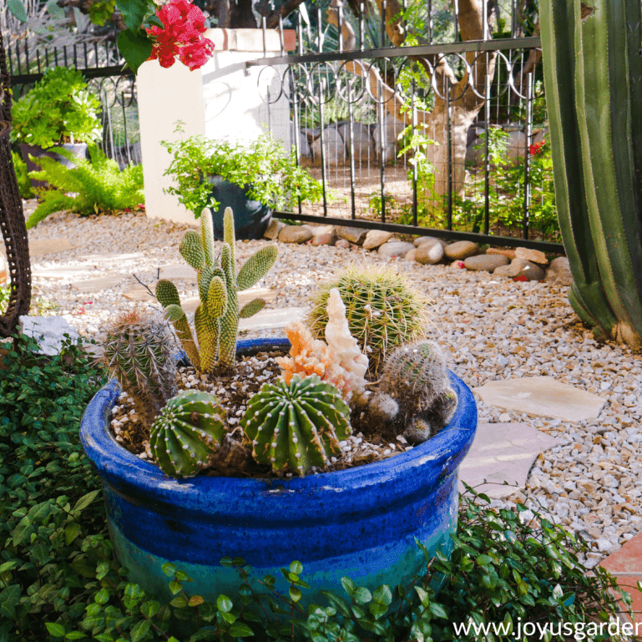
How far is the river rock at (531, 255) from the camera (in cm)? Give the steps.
Edges: (514, 251), (548, 261)
Real span ≈ 22.5 cm
Apparent span = √((548 - 514)² + (261 - 251)²) = 35 px
Focal length ≈ 670 px
Distance from the camera = focal length × real span / apparent span = 670 × 22.5 / 35 = 430.7 cm
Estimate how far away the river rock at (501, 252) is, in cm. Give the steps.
Edges: (485, 250), (515, 256)
Real span ≈ 20.7 cm
Apparent span = √((515 - 485)² + (256 - 250)²) = 31 px
Distance from the camera = focal length × real span / apparent span = 670 × 20.7 / 31 = 447.4 cm
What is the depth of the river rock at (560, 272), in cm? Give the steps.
Edges: (544, 279), (573, 279)
Real span ≈ 17.9 cm
Apparent span = 573 - 544 = 29 px
Distance from the camera = focal length × real span / apparent span = 670 × 17.9 / 29 = 413.6 cm
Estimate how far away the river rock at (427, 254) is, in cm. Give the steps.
Edges: (415, 253), (444, 253)
Real span ≈ 21.3 cm
Apparent span = 444 - 415 = 29 px
Distance from the camera = focal length × real span / apparent span = 670 × 21.3 / 29 = 492.1 cm
